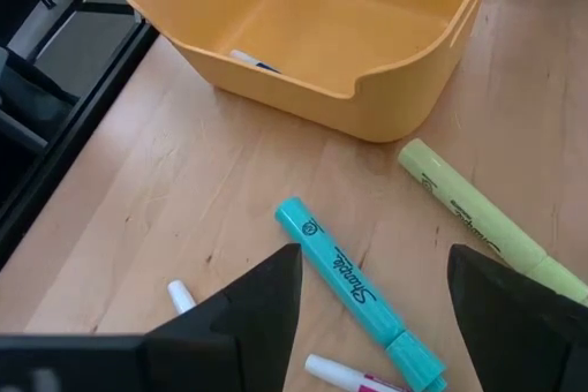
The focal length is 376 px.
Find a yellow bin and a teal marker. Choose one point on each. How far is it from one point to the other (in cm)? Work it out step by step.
Yellow bin: pixel (316, 58), depth ≈ 27.8 cm
Teal marker: pixel (361, 293), depth ≈ 18.4 cm
Gap in the image plane ≈ 15.6 cm
Depth gap = 27.8 - 18.4 = 9.4 cm
Total distance = √(gap in the image plane² + depth gap²) = √(15.6² + 9.4²) = 18.2 cm
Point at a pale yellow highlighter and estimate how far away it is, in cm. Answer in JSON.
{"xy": [494, 225], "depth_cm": 19.0}
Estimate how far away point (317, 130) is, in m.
0.253
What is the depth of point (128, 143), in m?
0.277
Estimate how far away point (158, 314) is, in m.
0.218
